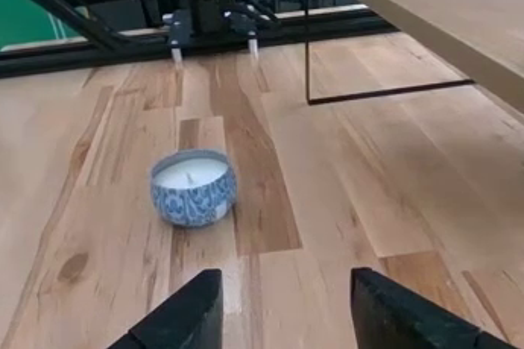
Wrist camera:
For the blue patterned cup at x=193, y=178, the width is 5.9 cm.
The blue patterned cup at x=193, y=178 lies at roughly 36.0 cm from the camera.
